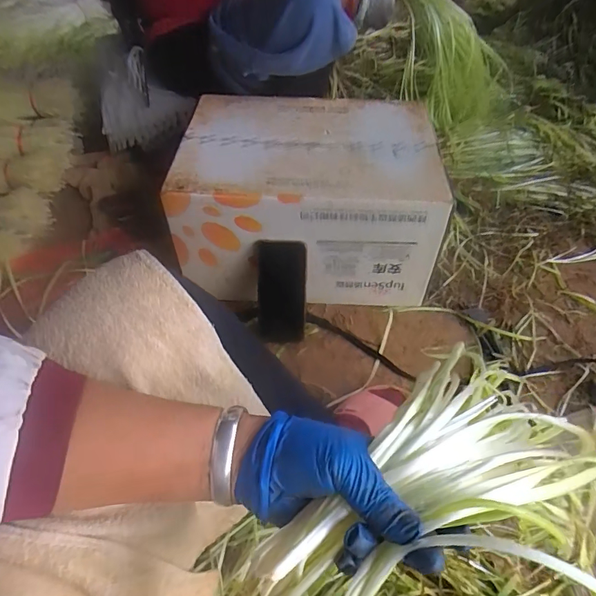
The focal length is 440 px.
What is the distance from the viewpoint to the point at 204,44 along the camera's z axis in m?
0.813

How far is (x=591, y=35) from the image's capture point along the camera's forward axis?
1500mm

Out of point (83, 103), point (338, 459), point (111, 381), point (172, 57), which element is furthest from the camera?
point (83, 103)

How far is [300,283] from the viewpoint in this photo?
75.3cm

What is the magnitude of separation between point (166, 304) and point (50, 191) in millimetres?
844

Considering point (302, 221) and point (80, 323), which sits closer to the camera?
point (80, 323)

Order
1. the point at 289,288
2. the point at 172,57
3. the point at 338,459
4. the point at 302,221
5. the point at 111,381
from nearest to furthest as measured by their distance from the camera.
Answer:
the point at 338,459, the point at 111,381, the point at 302,221, the point at 289,288, the point at 172,57

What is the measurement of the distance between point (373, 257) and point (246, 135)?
11.85 inches

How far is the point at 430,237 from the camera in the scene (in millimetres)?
696

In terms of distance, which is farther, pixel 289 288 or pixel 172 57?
pixel 172 57

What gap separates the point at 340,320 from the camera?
0.812m

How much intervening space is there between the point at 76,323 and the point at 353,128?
0.641m

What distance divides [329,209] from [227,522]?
0.443 m

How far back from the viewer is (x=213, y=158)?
0.737 metres

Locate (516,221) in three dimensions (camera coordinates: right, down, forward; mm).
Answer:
(476, -166, 955)

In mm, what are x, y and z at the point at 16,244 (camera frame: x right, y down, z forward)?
(-512, -97, 818)

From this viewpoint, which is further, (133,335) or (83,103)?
(83,103)

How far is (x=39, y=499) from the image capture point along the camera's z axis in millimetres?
253

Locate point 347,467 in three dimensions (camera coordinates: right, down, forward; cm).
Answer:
(2.7, 9.1, 23.1)

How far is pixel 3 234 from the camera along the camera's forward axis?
32.39 inches

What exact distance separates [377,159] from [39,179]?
28.45 inches

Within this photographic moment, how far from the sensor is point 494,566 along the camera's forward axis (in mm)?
514

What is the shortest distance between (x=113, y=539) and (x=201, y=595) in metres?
0.179
